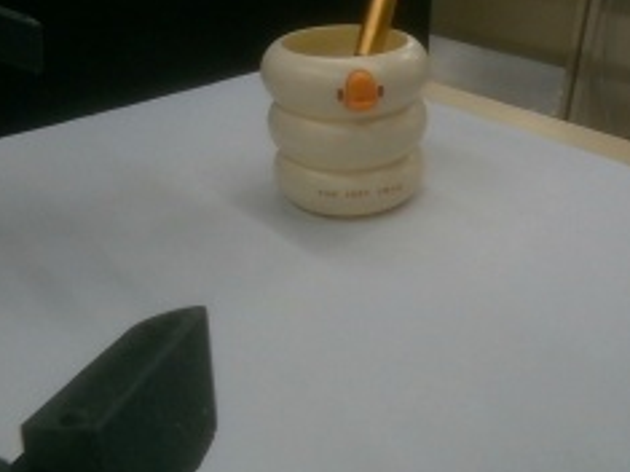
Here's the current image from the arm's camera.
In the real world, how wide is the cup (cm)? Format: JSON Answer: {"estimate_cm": 9.7}
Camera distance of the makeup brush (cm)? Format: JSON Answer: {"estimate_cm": 36.4}
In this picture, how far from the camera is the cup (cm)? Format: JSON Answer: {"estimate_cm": 33.5}
